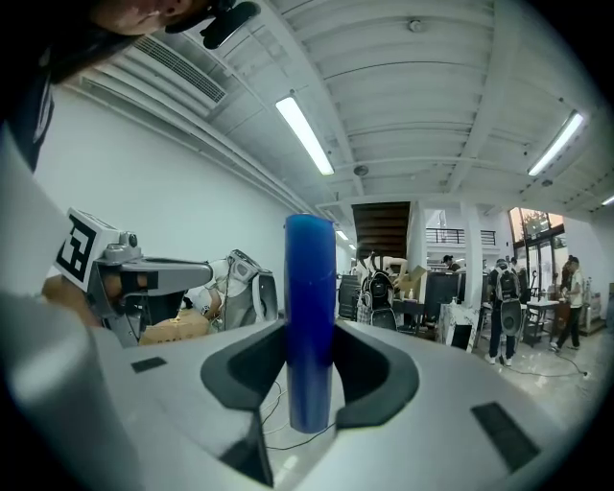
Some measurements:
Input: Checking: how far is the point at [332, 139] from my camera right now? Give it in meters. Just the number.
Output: 1.71
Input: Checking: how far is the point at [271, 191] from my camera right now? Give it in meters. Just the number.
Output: 2.80
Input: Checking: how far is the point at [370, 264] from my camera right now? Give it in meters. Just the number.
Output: 1.77
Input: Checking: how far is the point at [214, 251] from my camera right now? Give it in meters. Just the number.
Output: 2.05
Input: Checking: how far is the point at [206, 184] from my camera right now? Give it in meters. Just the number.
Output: 1.90
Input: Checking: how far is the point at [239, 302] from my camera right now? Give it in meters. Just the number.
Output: 1.21
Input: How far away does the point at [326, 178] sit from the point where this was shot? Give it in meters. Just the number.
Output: 2.63
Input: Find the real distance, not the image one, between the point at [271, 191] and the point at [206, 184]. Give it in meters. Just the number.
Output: 1.24
